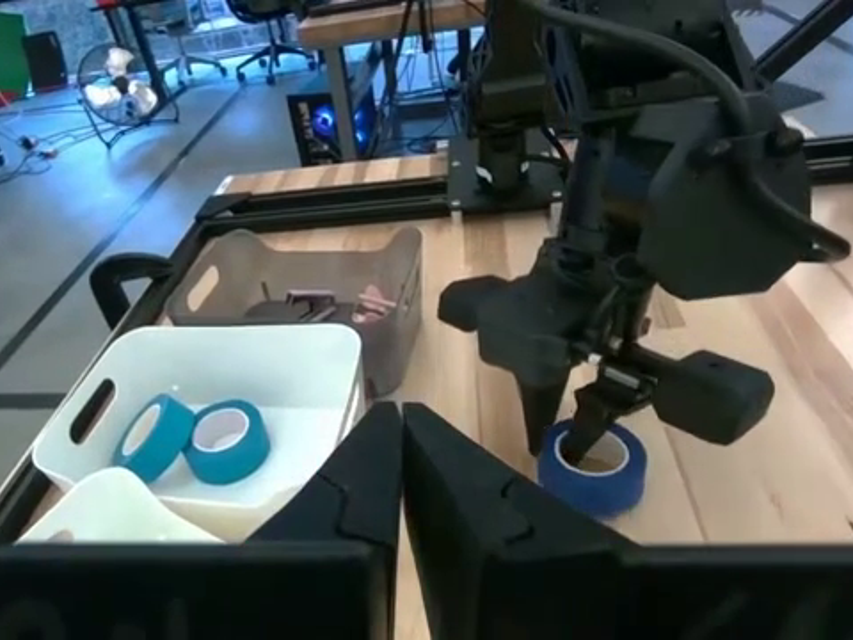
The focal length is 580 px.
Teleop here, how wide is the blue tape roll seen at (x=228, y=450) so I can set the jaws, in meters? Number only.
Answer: 0.058
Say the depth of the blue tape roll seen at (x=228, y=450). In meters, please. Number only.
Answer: 0.395
